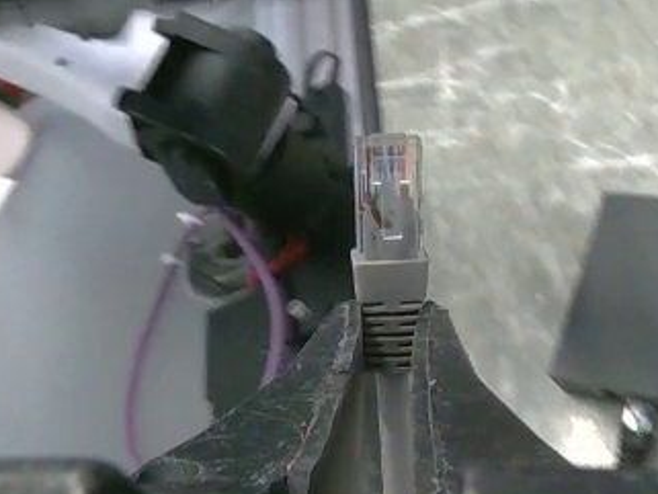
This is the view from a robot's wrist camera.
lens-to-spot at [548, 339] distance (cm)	40
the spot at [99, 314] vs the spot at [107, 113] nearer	spot at [107, 113]
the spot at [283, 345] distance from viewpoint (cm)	49
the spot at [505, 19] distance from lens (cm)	53
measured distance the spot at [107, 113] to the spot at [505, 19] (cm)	27
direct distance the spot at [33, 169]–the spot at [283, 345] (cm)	40
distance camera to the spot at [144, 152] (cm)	45
